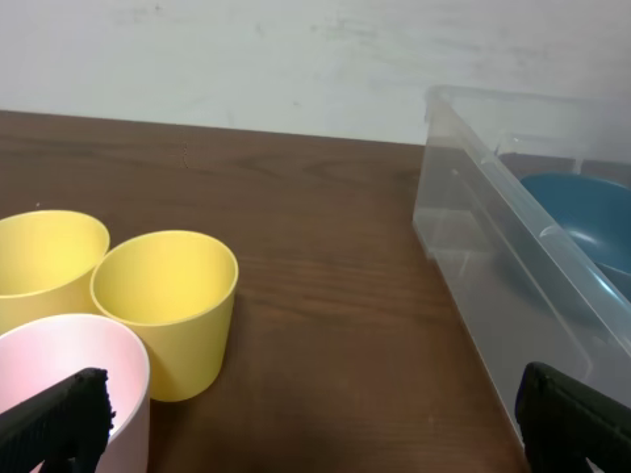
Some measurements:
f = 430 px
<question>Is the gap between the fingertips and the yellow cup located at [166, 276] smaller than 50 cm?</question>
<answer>Yes.</answer>
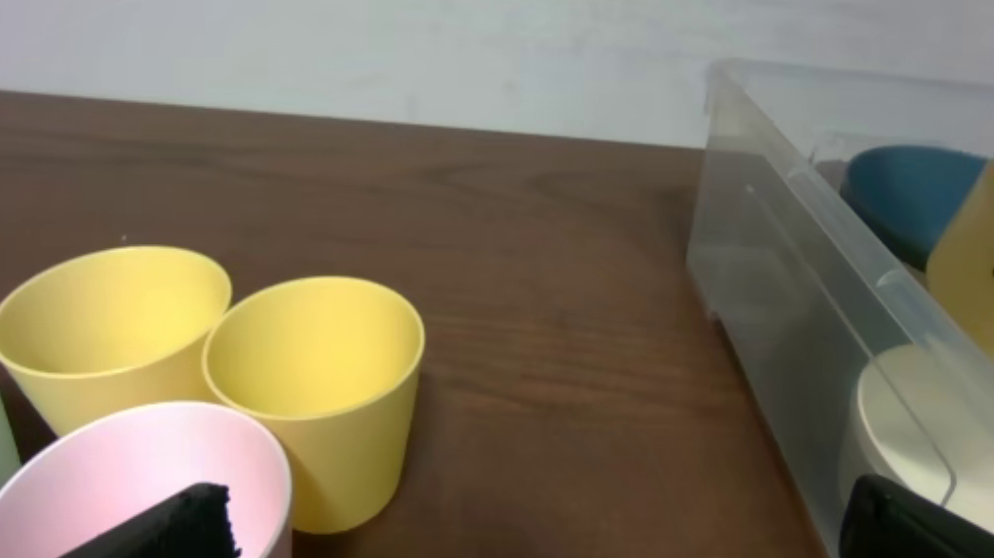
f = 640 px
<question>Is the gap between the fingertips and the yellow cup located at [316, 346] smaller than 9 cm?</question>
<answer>No.</answer>
